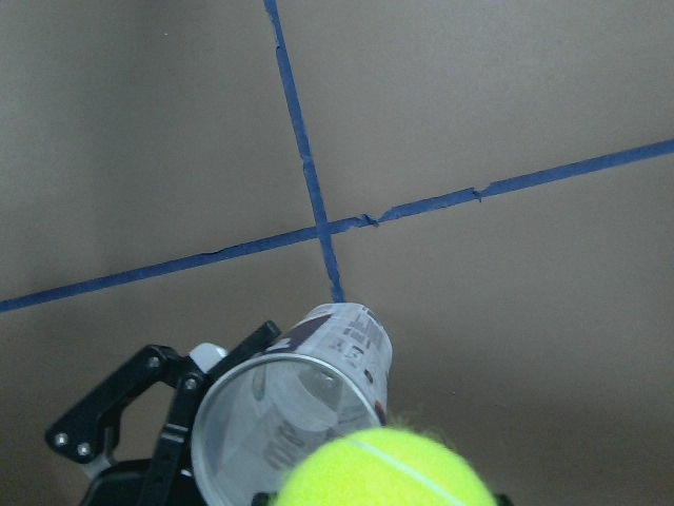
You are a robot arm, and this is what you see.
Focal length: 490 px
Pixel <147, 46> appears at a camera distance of forty-three centimetres.
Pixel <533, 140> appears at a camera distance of thirty-eight centimetres.
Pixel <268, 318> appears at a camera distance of forty centimetres.
